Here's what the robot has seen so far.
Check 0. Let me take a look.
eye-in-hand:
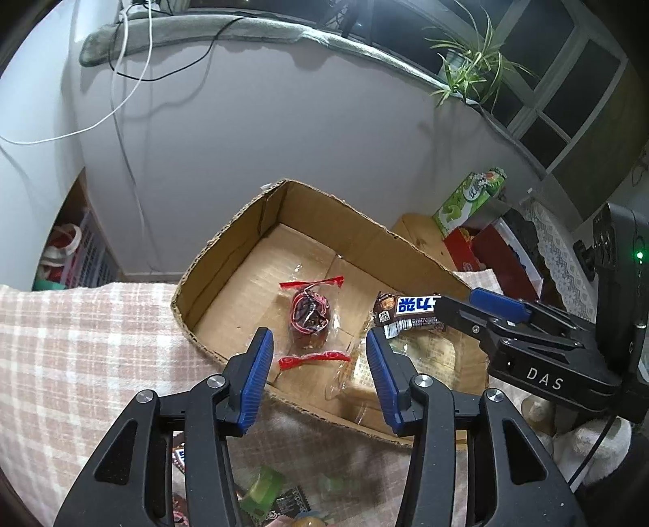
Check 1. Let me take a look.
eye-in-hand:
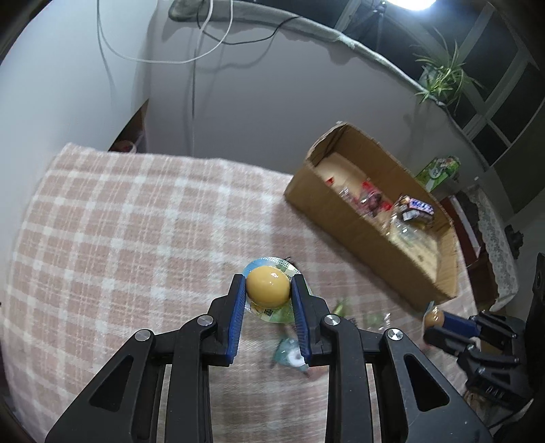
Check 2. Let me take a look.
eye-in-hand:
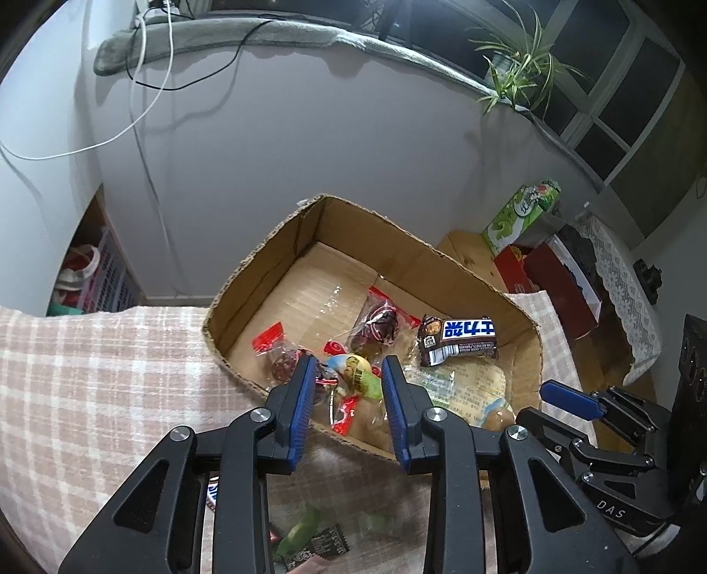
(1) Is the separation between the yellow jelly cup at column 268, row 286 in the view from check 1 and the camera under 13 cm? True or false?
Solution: true
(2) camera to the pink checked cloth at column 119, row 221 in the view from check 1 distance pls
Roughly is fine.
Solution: about 17 cm
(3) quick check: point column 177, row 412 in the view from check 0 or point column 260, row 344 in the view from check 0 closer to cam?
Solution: point column 177, row 412 in the view from check 0
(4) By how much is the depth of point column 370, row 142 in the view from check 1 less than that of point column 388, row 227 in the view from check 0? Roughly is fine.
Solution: 60 cm
